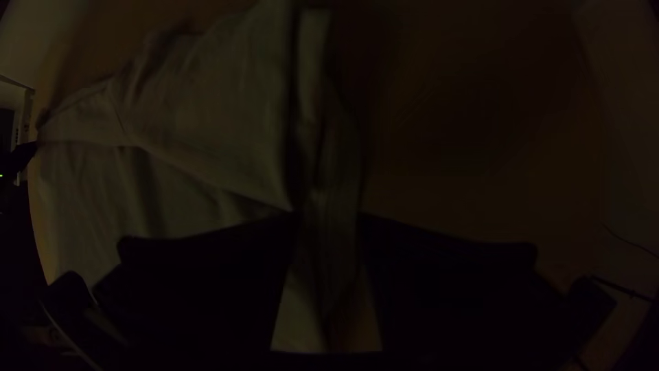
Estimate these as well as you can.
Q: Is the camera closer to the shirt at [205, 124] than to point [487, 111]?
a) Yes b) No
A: a
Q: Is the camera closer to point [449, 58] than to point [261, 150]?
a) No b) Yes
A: a
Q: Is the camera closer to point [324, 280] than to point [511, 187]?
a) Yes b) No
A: a
